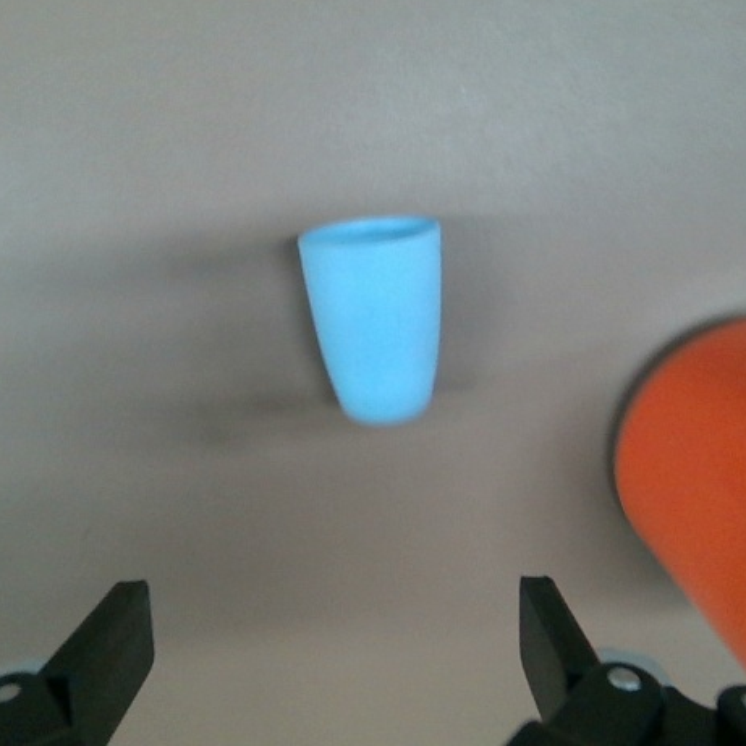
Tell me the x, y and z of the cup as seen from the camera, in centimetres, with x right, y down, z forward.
[-0.2, -2.2, 32.9]
